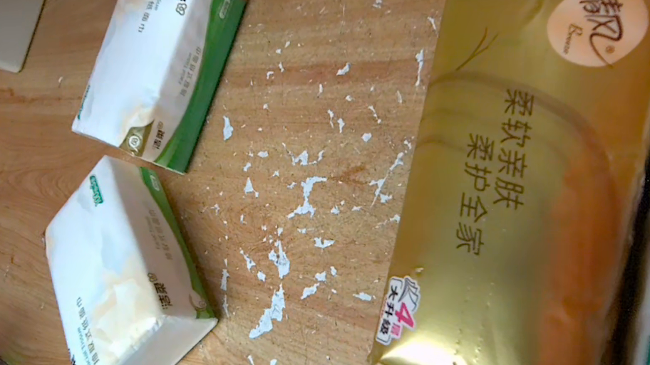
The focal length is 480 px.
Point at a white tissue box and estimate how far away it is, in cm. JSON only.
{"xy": [137, 315], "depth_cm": 29.3}
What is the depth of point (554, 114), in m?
0.17
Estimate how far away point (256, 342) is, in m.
0.31
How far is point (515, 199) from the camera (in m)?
0.17
